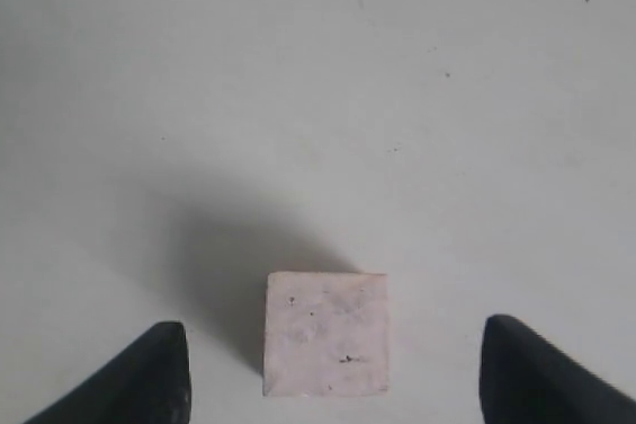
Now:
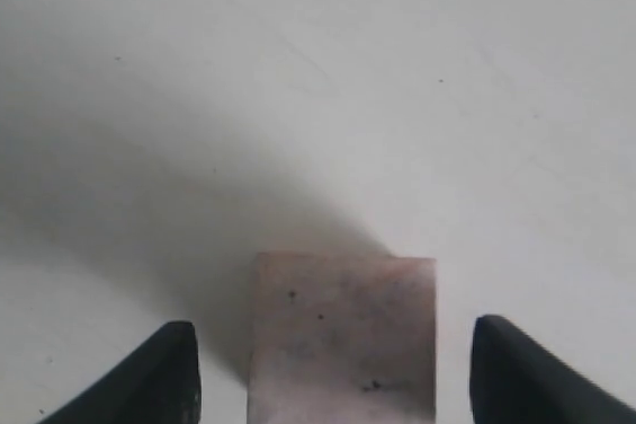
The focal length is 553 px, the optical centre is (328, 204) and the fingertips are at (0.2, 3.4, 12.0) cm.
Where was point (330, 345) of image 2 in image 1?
[318, 333]
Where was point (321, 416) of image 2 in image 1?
[312, 380]
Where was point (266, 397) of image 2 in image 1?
[274, 368]
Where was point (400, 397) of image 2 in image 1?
[365, 367]
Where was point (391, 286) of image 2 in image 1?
[358, 293]
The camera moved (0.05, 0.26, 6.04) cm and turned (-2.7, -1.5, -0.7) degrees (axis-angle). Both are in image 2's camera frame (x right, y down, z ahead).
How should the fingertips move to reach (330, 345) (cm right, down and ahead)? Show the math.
Same point in image 1: (318, 333)
Lens distortion: small
With the camera's turn undone = (318, 333) rotated by (2.7, 1.5, 0.7) degrees = (331, 306)
Disparity in y = 306 − 345 = -39 px
Pixels from centre = 306 − 204 = 102 px
Depth = (focal length × move down − pixels from centre × move ahead) / disparity = (553 × 0.26 − 102 × 6.04) / (-39) = (143.78 − 616.08) / (-39) = -472.3 / (-39) = 12.1 cm
Right of the camera = (x − centre x) × depth / focal length = (330 − 328) × 12.1 / 553 = 0.0 cm
Down from the camera = (y − centre y) × depth / focal length = (345 − 204) × 12.1 / 553 = 3.1 cm
Offset = (right, down, depth) − fingertips = (0.0, 3.1, 12.1) − (0.2, 3.4, 12.0) = (-0.2, -0.3, 0.1) cm
If I closed now, would that point be between the fingertips? yes
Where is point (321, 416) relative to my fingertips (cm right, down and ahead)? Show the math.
Same point in image 1: (312, 380)
Lens distortion: small
With the camera's turn undone = (312, 380) rotated by (2.7, 1.5, 0.7) degrees = (325, 352)
Disparity in y = 352 − 416 = -64 px
Pixels from centre = 352 − 204 = 148 px
Depth = (focal length × move down − pixels from centre × move ahead) / disparity = (553 × 0.26 − 148 × 6.04) / (-64) = (143.78 − 893.92) / (-64) = -750.14 / (-64) = 11.7 cm
Right of the camera = (x − centre x) × depth / focal length = (321 − 328) × 11.7 / 553 = -0.1 cm
Down from the camera = (y − centre y) × depth / focal length = (416 − 204) × 11.7 / 553 = 4.5 cm
Offset = (right, down, depth) − fingertips = (-0.1, 4.5, 11.7) − (0.2, 3.4, 12.0) = (-0.3, 1.1, -0.3) cm
If I closed now, would that point be between the fingertips? yes
